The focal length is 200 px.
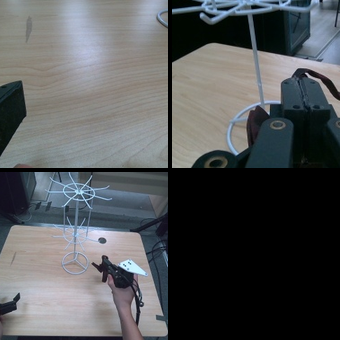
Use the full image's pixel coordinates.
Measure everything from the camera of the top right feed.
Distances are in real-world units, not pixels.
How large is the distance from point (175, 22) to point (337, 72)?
0.856 meters

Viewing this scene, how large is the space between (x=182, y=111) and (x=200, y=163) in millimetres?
374

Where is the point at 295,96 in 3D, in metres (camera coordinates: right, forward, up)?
(0.019, 0.091, -0.006)

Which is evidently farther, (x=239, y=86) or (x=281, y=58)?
(x=281, y=58)

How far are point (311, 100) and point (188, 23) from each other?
109.7 cm

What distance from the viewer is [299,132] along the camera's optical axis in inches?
3.20

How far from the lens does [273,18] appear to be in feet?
4.932

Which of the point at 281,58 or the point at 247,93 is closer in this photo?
the point at 247,93

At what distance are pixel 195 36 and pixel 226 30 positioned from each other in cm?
24.3

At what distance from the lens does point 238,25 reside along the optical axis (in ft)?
4.581

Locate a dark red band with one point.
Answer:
(335, 94)

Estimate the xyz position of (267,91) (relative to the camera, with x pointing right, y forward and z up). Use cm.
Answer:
(2.6, 41.8, -1.5)

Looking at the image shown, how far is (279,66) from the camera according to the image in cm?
49.7

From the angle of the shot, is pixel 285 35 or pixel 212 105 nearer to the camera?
pixel 212 105

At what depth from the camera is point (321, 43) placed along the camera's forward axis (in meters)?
2.113

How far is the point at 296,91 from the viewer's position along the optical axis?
0.316ft

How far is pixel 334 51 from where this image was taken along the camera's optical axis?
191.4 centimetres

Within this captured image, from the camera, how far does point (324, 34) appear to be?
7.557ft
